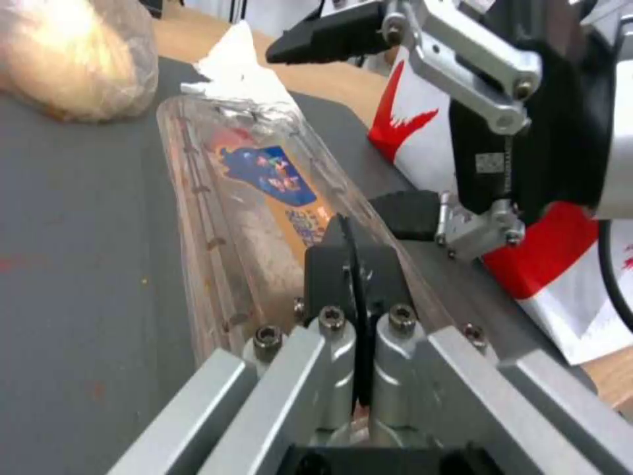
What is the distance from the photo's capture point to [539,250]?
22.9 centimetres

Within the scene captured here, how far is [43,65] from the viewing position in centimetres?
20.1

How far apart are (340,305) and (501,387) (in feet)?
0.147

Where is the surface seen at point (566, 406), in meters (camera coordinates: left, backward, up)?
(-0.054, -0.068, -0.027)

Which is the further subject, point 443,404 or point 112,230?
point 112,230

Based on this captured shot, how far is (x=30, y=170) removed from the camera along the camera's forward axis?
0.579 ft

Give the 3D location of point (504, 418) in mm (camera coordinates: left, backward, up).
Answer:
(-37, -61, -26)

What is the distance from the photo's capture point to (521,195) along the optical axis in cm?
13.5

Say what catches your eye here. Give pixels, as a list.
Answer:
- tray (251,198)

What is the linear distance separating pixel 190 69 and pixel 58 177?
21.4cm

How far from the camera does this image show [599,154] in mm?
105

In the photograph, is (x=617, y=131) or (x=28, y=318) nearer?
(x=617, y=131)

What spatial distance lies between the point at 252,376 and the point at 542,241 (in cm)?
23.0

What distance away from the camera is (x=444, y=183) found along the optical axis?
30.0cm

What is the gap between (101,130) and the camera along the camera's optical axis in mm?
224

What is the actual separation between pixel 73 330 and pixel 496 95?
171mm

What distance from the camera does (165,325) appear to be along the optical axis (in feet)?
0.474

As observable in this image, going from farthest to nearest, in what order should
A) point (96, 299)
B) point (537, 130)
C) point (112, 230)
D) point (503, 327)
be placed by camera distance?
point (503, 327) → point (112, 230) → point (96, 299) → point (537, 130)
